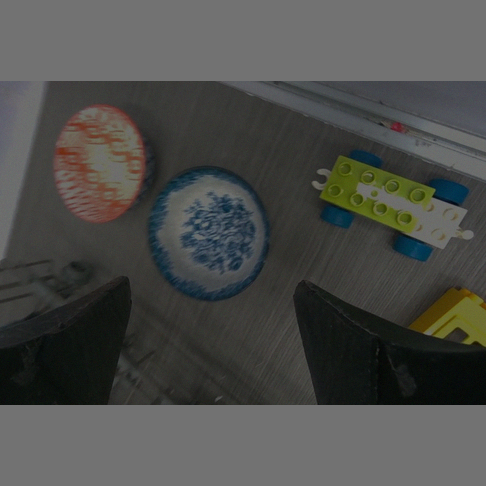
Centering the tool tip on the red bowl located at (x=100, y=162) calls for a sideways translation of 13 cm left.
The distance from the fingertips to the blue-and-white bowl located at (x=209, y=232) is 17 cm.
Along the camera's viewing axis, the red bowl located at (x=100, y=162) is 35 cm out.
